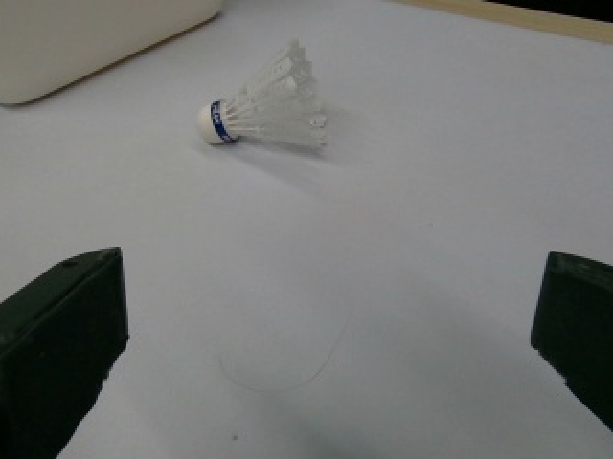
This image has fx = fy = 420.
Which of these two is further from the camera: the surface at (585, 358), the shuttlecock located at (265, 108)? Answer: shuttlecock located at (265, 108)
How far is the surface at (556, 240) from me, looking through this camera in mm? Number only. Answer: 195
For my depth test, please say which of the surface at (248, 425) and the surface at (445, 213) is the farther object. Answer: surface at (445, 213)
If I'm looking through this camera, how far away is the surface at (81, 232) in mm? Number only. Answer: 224
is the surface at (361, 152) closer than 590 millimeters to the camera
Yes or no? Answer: yes
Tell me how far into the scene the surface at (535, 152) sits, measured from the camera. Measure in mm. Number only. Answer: 243
